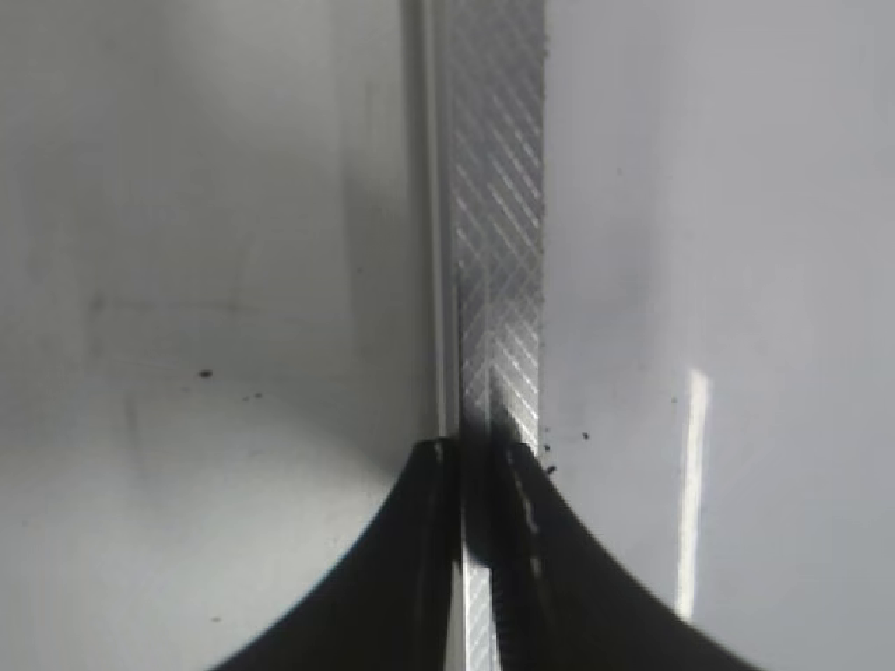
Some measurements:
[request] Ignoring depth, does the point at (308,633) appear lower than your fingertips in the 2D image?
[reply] yes
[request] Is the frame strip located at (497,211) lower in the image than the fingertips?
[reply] no
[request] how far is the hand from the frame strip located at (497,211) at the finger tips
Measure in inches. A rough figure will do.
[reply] 2
